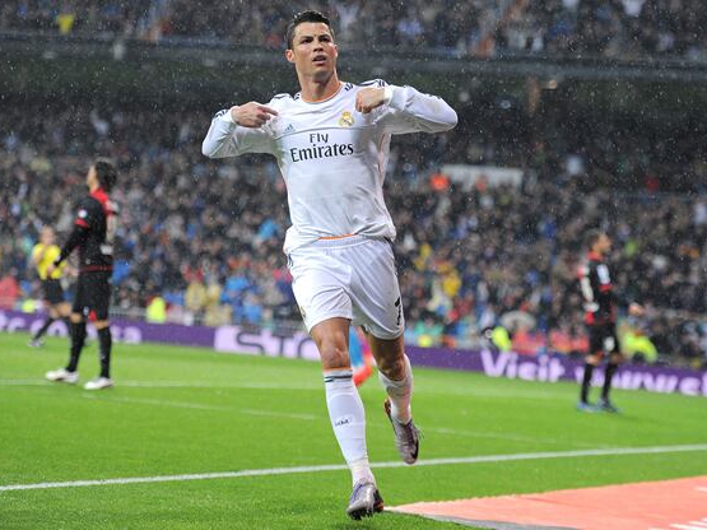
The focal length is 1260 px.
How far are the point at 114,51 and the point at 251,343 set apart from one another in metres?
9.66

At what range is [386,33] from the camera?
31.2 m

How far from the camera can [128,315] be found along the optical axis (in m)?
27.6

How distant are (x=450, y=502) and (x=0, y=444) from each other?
10.3 feet

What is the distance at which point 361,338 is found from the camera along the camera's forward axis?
608 inches

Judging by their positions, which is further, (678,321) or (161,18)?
(161,18)

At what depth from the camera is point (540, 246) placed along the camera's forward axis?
29.6 meters

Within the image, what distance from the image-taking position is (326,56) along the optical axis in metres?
6.37

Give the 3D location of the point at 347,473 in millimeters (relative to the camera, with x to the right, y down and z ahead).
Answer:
(-42, 1379, 8313)

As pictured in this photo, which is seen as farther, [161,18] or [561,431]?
[161,18]

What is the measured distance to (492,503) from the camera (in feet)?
23.9

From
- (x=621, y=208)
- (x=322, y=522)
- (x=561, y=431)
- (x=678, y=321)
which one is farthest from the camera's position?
(x=621, y=208)

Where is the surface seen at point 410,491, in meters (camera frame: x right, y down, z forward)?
(0.35, 1.39, 7.71)

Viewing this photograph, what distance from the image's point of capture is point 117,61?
33.4 meters

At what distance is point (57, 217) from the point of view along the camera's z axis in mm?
32424

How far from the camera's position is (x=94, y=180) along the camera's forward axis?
42.7 ft

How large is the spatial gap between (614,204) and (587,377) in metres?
15.4

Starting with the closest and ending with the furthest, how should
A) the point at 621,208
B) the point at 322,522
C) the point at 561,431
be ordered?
the point at 322,522 → the point at 561,431 → the point at 621,208

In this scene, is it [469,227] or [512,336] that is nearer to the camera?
[512,336]

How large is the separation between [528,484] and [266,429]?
2.98 meters

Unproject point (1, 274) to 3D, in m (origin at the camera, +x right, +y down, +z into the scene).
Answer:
(-8.46, 0.23, 30.05)

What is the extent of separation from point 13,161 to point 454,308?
14183mm

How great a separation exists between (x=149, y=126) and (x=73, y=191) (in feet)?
13.6
